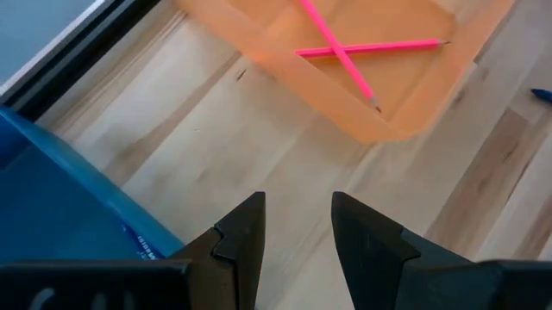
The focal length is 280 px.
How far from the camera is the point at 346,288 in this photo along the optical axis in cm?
22.5

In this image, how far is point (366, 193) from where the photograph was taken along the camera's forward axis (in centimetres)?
24.1

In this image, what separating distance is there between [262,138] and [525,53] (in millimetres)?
277

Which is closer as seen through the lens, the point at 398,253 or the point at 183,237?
the point at 398,253

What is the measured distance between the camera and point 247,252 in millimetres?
68

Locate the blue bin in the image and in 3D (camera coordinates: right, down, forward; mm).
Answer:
(59, 214), at (-176, 46, 223)

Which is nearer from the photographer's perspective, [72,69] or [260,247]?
[260,247]

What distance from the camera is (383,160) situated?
9.76 inches

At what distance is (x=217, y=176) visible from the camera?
238 mm

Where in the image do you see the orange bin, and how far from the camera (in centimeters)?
[362,77], 26.2 centimeters

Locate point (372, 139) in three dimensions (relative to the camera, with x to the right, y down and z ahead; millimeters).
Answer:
(78, -15, 232)

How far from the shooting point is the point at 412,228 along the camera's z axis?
238mm

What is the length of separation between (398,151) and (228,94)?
0.16 meters

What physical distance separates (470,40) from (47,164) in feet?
1.23

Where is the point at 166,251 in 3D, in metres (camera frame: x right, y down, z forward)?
(-0.067, 0.056, 0.166)

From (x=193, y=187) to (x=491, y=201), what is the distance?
0.856ft

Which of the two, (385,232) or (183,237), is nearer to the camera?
(385,232)

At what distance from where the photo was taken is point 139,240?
0.714 feet

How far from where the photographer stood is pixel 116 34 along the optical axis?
25.2 centimetres
